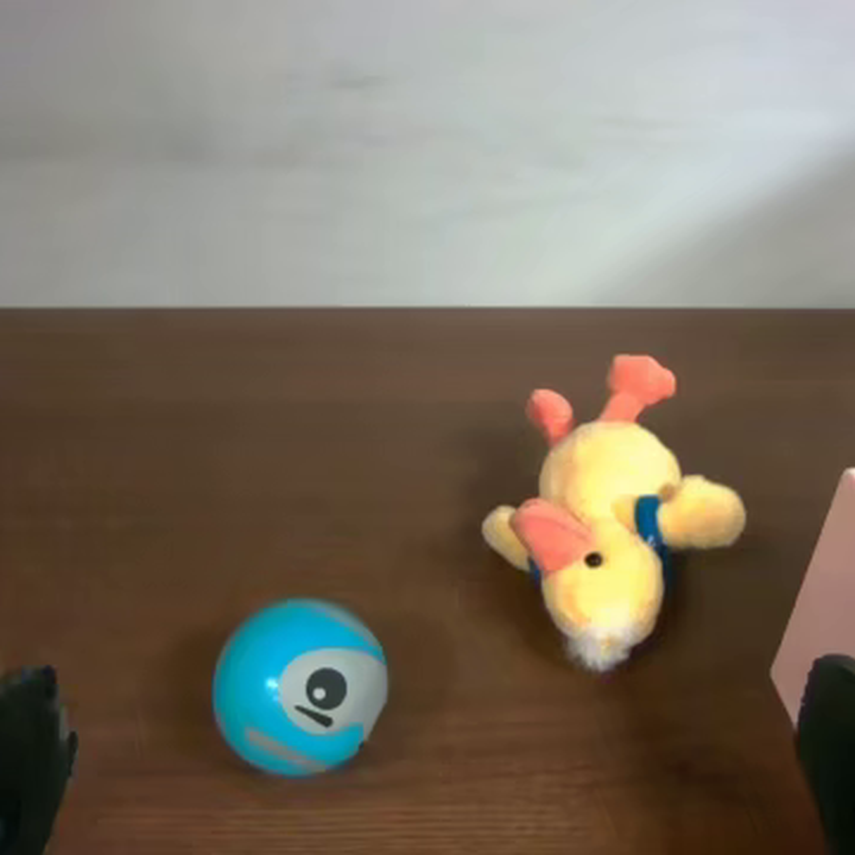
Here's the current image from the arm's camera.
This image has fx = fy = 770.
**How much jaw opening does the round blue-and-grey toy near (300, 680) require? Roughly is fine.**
It's about 6 cm across.

